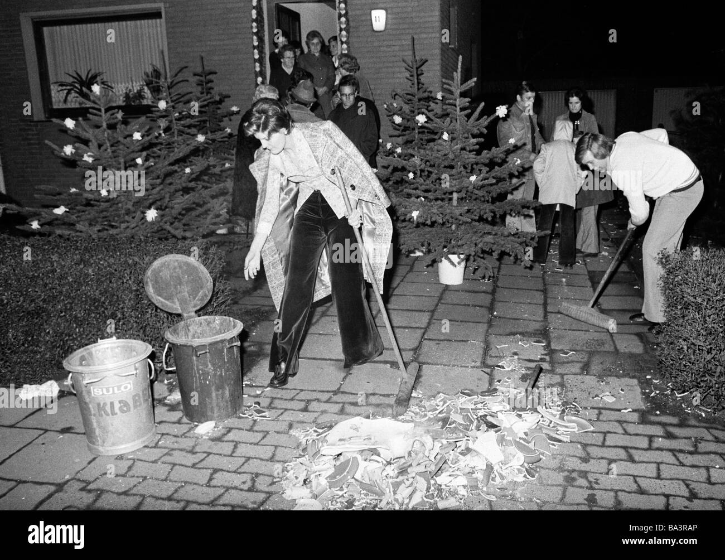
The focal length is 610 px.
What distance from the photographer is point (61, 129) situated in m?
11.2

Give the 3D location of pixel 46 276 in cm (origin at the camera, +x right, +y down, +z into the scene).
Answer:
(-254, -2, 491)

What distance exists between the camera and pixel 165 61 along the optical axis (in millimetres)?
11094

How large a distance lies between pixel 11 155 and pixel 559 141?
9.97 meters

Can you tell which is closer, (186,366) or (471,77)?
(186,366)

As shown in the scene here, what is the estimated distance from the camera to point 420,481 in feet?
11.3

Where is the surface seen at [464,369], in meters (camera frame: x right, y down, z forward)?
(0.84, 0.74, 5.04)

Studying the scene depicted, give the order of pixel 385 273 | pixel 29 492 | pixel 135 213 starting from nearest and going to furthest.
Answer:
pixel 29 492, pixel 135 213, pixel 385 273

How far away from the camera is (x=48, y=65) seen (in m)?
11.6

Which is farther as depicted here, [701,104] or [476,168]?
[701,104]

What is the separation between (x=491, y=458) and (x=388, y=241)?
6.44 ft

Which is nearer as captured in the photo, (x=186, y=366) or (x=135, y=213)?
(x=186, y=366)

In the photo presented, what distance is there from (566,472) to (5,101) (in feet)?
39.4

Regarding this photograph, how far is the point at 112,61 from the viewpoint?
1151 centimetres

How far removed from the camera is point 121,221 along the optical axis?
6.12 meters

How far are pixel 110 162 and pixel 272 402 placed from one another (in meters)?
3.14

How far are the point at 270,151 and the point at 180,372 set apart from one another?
5.57 feet

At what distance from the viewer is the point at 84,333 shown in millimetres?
5000

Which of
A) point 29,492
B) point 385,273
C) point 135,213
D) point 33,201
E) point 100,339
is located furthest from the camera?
point 33,201

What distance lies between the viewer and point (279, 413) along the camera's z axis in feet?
14.5

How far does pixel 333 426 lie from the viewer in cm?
413

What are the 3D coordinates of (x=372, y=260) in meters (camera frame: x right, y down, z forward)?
(0.08, -0.16, 4.93)

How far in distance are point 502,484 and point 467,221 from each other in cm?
376
